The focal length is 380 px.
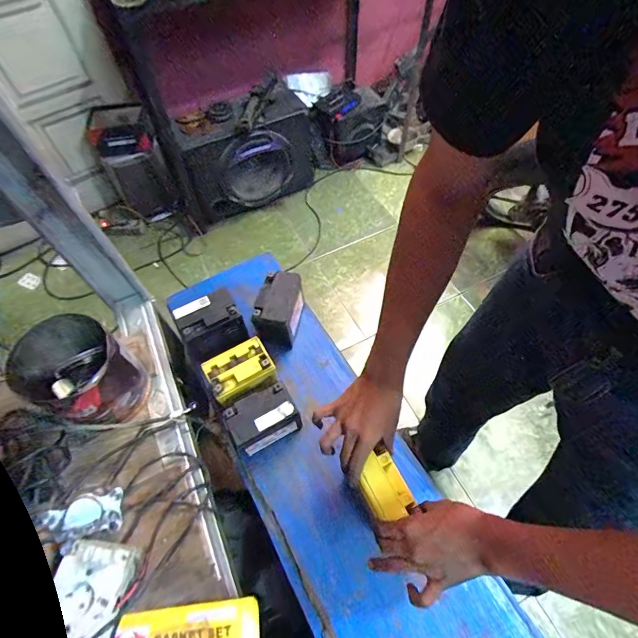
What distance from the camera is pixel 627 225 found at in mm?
249

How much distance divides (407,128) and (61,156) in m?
1.40

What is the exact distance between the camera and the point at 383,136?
1.65m

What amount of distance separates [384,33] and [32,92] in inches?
54.86

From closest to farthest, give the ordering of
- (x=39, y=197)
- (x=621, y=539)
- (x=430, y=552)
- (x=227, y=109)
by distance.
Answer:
(x=621, y=539)
(x=430, y=552)
(x=39, y=197)
(x=227, y=109)

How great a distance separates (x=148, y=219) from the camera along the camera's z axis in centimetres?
154.4

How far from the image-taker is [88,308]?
4.543ft

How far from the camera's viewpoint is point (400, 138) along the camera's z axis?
1.73m

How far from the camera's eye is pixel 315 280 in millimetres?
1406

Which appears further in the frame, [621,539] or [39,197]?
[39,197]

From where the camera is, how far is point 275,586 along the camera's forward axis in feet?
2.62

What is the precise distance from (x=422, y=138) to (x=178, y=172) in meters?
1.08

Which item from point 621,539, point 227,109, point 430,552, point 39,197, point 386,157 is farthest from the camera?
point 386,157

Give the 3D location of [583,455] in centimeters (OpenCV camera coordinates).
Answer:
(37.3, 19.2, 53.7)

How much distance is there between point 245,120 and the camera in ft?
4.15

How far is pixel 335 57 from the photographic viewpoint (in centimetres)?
175.5

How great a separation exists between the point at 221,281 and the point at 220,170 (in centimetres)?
68.7

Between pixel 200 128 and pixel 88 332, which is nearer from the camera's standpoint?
pixel 88 332

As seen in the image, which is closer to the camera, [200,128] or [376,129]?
[200,128]

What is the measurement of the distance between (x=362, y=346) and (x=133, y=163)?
1.07 meters

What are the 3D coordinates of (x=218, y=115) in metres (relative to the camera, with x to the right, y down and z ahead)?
(-0.348, -0.703, 1.317)

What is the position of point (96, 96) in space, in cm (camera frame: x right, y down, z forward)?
(-80.5, -80.5, 138.2)

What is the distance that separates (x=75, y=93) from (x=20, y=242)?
0.59 metres
